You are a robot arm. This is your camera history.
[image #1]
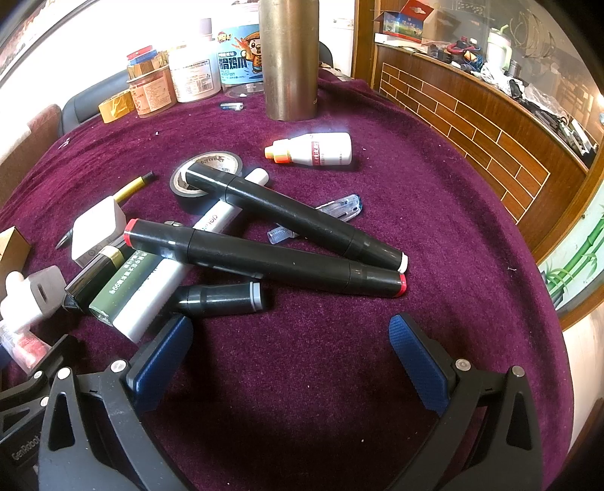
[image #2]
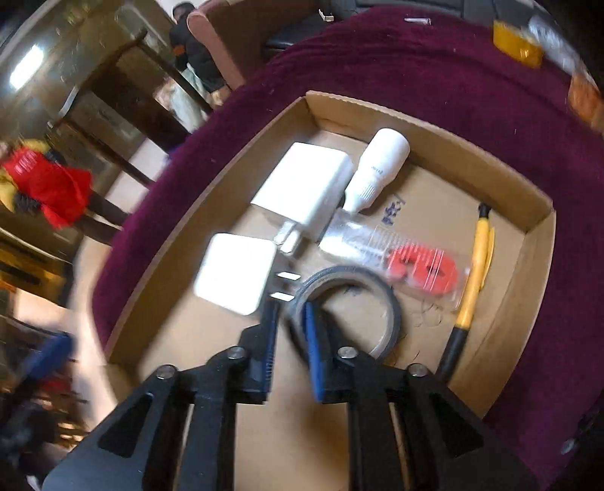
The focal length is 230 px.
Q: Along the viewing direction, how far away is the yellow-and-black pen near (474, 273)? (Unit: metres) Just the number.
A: 0.098
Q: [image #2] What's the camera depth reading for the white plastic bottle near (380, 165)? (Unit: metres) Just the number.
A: 0.125
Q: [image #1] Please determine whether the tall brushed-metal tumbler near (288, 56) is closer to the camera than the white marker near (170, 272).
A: no
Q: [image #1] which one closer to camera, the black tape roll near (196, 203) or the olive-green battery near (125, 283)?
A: olive-green battery
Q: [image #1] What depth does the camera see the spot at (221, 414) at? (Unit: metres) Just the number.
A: 0.081
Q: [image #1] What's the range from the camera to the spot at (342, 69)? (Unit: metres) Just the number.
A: 1.232
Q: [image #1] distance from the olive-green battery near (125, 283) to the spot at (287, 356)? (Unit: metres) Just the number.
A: 0.086
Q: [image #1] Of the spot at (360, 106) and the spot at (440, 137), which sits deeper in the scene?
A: spot at (360, 106)
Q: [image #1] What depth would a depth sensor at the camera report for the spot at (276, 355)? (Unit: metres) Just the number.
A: 0.099
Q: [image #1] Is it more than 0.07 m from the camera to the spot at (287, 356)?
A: yes
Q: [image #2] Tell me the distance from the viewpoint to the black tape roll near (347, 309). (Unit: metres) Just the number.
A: 0.121
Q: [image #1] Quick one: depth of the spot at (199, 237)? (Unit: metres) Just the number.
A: 0.095
